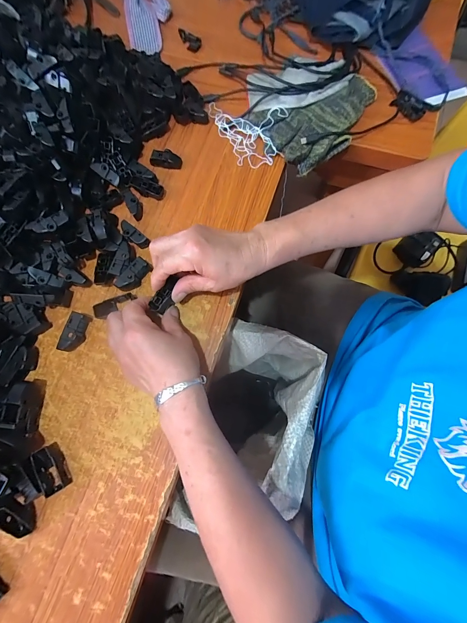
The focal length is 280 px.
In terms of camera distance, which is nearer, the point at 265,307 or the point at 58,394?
the point at 58,394

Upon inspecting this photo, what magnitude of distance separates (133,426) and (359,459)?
246 millimetres

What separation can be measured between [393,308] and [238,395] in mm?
477

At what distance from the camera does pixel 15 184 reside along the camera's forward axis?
359 millimetres

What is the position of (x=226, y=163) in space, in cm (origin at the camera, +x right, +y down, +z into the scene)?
(-1.0, -22.1, 41.5)

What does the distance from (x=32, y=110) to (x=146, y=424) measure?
43.3 centimetres

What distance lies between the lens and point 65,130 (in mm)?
364

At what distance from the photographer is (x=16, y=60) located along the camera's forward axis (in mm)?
402

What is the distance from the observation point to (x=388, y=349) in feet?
1.03

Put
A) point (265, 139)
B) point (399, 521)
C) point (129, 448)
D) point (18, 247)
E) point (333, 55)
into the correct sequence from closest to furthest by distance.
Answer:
1. point (399, 521)
2. point (129, 448)
3. point (18, 247)
4. point (265, 139)
5. point (333, 55)

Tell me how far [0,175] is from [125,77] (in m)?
0.23

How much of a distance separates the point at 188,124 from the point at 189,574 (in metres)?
0.66

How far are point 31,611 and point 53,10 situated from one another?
0.86 meters

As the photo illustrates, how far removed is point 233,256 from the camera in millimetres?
288

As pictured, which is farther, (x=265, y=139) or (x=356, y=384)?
(x=265, y=139)

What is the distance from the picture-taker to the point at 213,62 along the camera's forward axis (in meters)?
0.47

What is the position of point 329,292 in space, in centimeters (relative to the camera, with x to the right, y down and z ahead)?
(16.0, -3.1, 46.0)

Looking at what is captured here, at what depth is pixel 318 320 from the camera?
451mm

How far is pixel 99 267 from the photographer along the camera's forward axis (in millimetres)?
362

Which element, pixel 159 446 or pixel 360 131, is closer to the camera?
pixel 159 446

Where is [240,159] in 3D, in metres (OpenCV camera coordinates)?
(0.010, -0.225, 0.412)

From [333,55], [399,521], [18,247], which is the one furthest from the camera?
[333,55]

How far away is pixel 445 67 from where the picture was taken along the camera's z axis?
1.478ft
